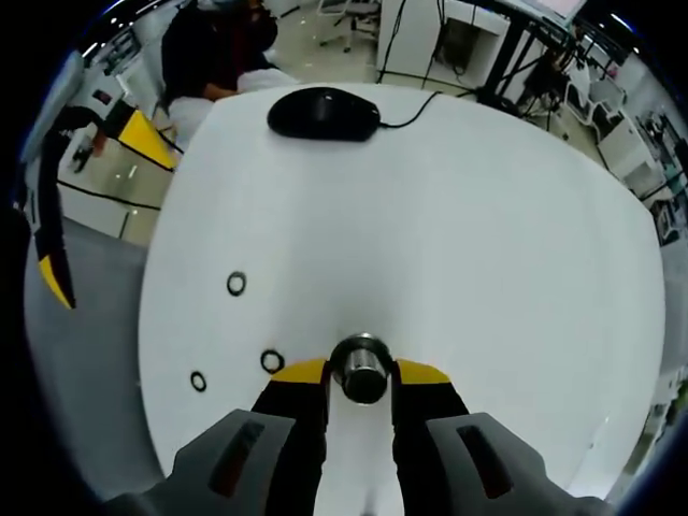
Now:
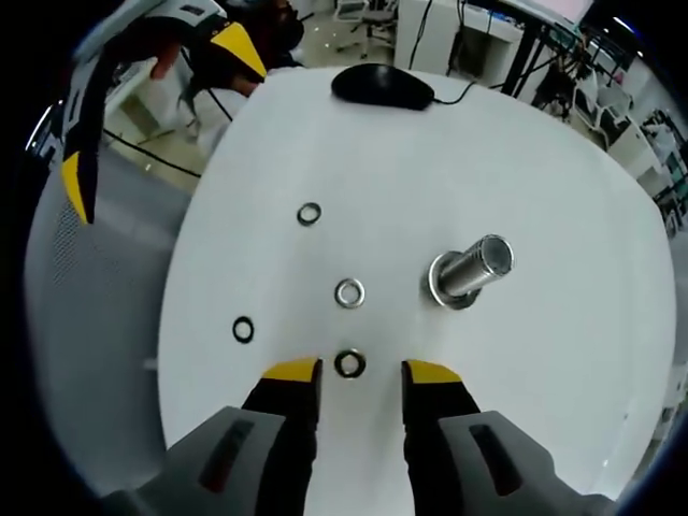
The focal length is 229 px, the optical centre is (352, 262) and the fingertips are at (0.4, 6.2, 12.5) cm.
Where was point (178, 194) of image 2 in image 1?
[137, 249]
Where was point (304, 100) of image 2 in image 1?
[241, 136]
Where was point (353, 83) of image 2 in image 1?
[289, 115]
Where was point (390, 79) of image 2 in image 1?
[331, 107]
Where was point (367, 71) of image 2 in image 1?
[306, 99]
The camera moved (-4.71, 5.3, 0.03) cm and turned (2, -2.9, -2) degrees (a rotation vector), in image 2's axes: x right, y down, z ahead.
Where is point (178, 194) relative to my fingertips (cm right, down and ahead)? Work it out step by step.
Match in image 1: (137, 249)
Lens distortion: too large to triangulate
Depth by eye ≈ 17.2 cm
Right of the camera ≈ -17.4 cm
Down from the camera ≈ -6.9 cm
Offset = (right, down, depth) − fingertips = (-17.4, -6.9, 17.2) − (0.4, 6.2, 12.5) = (-17.8, -13.1, 4.7) cm
Between the fingers? no
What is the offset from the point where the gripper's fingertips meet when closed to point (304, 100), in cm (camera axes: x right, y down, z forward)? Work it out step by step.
Match in image 1: (241, 136)
Lens distortion: too large to triangulate
Depth by eye ≈ 20.9 cm
Right of the camera ≈ -5.5 cm
Down from the camera ≈ -18.5 cm
Offset = (right, down, depth) − fingertips = (-5.5, -18.5, 20.9) − (0.4, 6.2, 12.5) = (-5.9, -24.7, 8.4) cm
Between the fingers? no
